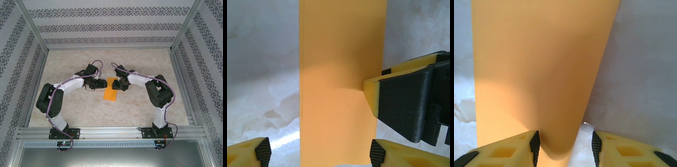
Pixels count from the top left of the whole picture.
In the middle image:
Question: I need to line up with the sheet at (338, 71). How far sideways? Answer in cm. Number only. Use signs: + is right.
Answer: 1.8

Question: How far to go forward till I'm level with the sheet at (338, 71)? Answer in cm. Number only.
Answer: 8.9

Question: in gripper-cam coordinates, is the sheet at (338, 71) an up move or a down move?
Answer: up

